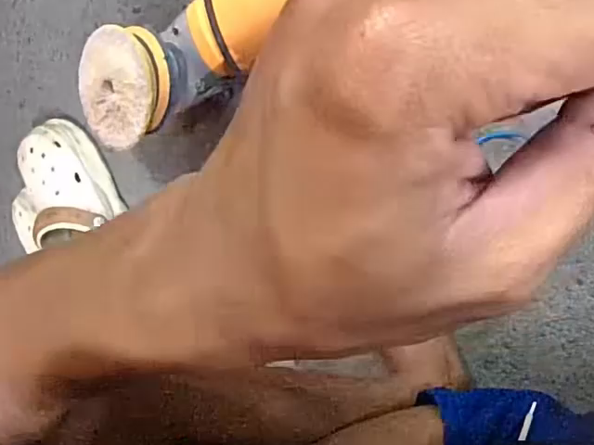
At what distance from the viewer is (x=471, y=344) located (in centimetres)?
51.3

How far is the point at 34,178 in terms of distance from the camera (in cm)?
69.5

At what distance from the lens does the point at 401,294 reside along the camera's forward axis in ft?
0.313

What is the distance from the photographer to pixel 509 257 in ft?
0.318

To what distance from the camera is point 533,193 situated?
9.6 cm

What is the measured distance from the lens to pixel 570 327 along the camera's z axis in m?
0.450

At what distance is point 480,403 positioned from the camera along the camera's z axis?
1.349 feet
